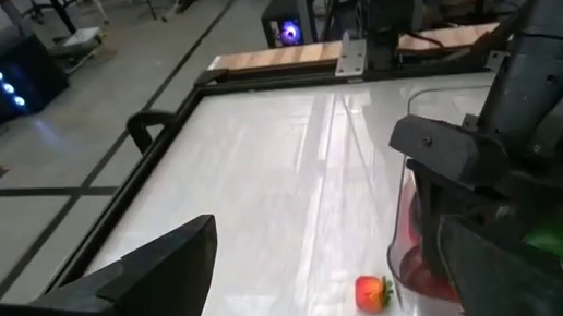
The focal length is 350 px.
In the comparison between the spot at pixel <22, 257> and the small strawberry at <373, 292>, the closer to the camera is the small strawberry at <373, 292>.
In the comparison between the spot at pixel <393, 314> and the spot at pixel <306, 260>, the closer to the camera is the spot at pixel <393, 314>.
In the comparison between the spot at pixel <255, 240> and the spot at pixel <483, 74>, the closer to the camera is the spot at pixel <255, 240>.
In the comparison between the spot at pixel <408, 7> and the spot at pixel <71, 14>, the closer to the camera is the spot at pixel <408, 7>.
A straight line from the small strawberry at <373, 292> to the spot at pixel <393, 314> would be 3.1 cm long.
